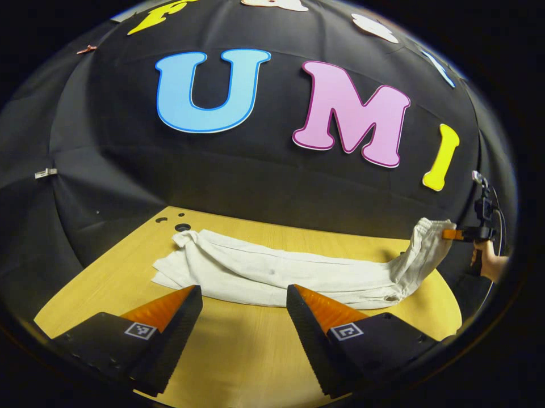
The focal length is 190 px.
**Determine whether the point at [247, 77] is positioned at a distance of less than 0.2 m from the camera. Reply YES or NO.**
NO.

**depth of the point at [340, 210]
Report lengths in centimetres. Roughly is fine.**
Approximately 61 cm.

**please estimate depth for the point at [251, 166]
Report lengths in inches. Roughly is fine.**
21 in, roughly.

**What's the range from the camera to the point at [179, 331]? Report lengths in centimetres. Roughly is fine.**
It's roughly 7 cm from the lens.

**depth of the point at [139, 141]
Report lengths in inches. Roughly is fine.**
Approximately 18 in.

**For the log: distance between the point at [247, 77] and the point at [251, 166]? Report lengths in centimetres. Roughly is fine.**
Around 30 cm.

